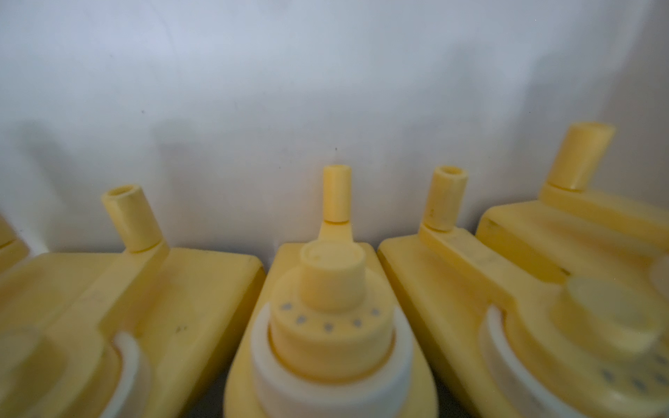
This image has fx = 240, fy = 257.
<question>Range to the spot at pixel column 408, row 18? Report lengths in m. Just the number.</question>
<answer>0.078</answer>
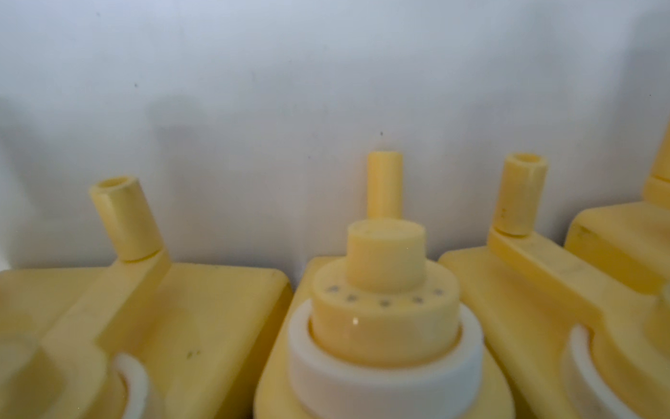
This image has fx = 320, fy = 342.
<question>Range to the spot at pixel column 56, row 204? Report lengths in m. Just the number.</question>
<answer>0.117</answer>
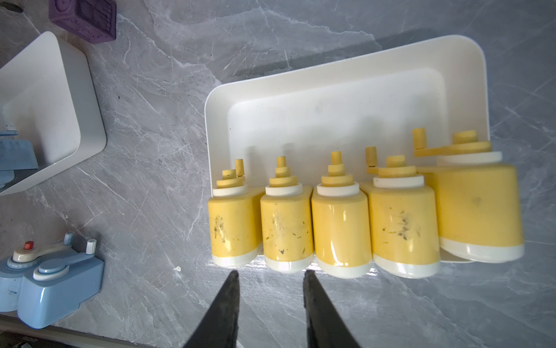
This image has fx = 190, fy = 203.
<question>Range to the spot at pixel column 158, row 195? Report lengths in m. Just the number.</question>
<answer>0.307</answer>
